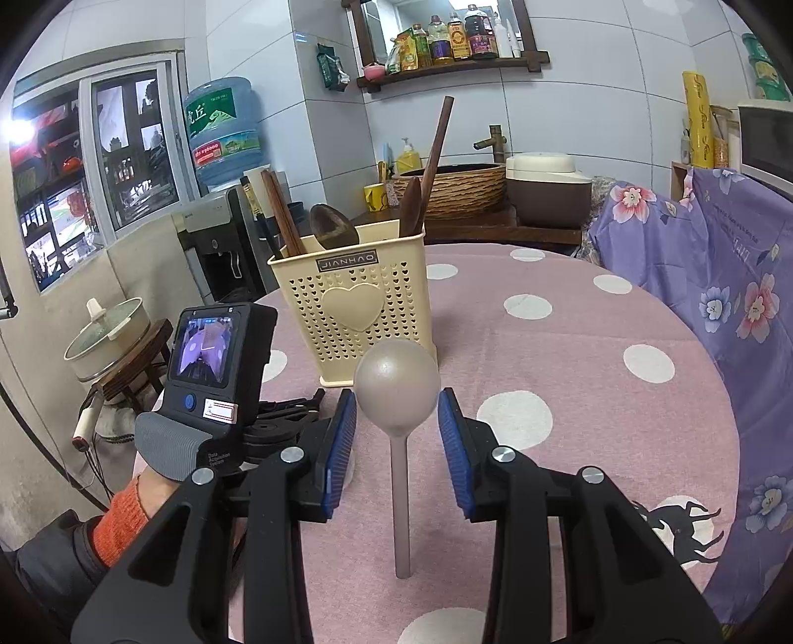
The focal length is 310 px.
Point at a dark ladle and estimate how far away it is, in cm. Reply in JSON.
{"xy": [332, 226], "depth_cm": 22.8}
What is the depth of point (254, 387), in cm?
16.8
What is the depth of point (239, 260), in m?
0.906
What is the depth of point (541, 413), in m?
0.248
